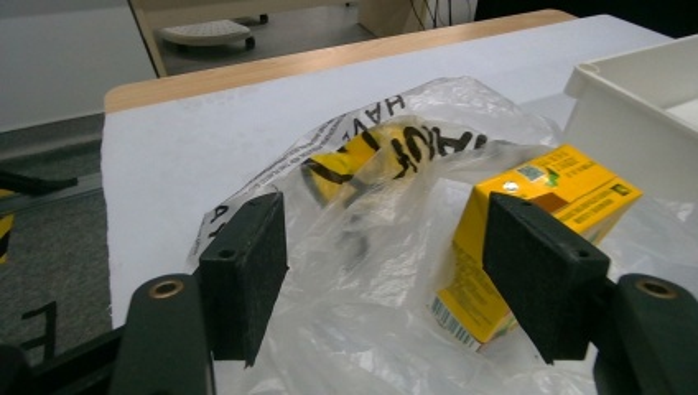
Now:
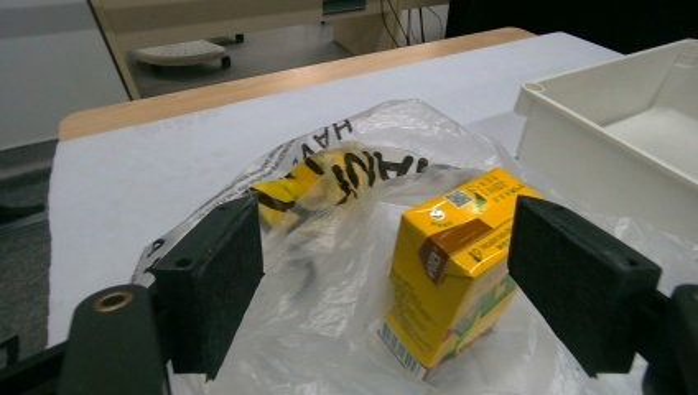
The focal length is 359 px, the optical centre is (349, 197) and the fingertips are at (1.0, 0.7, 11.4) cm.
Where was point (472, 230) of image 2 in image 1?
[547, 204]
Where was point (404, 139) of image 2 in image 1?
[457, 116]
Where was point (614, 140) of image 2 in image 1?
[675, 122]
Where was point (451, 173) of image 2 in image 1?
[513, 150]
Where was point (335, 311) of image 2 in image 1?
[394, 283]
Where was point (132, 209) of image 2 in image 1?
[182, 180]
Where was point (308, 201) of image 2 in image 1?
[365, 174]
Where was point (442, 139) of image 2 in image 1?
[496, 117]
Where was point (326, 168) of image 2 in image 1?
[384, 142]
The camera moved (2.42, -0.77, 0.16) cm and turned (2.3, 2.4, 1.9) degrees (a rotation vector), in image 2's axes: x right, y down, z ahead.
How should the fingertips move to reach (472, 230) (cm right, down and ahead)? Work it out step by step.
Same point in image 1: (547, 204)
Lens distortion: small
With the camera's turn undone = (547, 204) rotated by (-2.3, -2.4, -1.9) degrees = (528, 212)
Disparity in x = 528 − 472 = 56 px
Pixels from centre = 528 − 349 = 179 px
Depth = (focal length × move right − pixels from centre × move ahead) / disparity = (359 × 2.42 − 179 × 0.16) / 56 = (868.78 − 28.64) / 56 = 840.14 / 56 = 15.0 cm
Right of the camera = (x − centre x) × depth / focal length = (472 − 349) × 15.0 / 359 = 5.1 cm
Down from the camera = (y − centre y) × depth / focal length = (230 − 197) × 15.0 / 359 = 1.4 cm
Offset = (right, down, depth) − fingertips = (5.1, 1.4, 15.0) − (1.0, 0.7, 11.4) = (4.1, 0.7, 3.6) cm
Between the fingers? no
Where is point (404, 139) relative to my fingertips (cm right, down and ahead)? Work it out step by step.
Same point in image 1: (457, 116)
Lens distortion: small
With the camera's turn undone = (457, 116) rotated by (-2.3, -2.4, -1.9) degrees = (438, 129)
Disparity in x = 438 − 404 = 34 px
Pixels from centre = 438 − 349 = 89 px
Depth = (focal length × move right − pixels from centre × move ahead) / disparity = (359 × 2.42 − 89 × 0.16) / 34 = (868.78 − 14.24) / 34 = 854.54 / 34 = 25.1 cm
Right of the camera = (x − centre x) × depth / focal length = (404 − 349) × 25.1 / 359 = 3.8 cm
Down from the camera = (y − centre y) × depth / focal length = (139 − 197) × 25.1 / 359 = -4.1 cm
Offset = (right, down, depth) − fingertips = (3.8, -4.1, 25.1) − (1.0, 0.7, 11.4) = (2.8, -4.8, 13.7) cm
Between the fingers? no
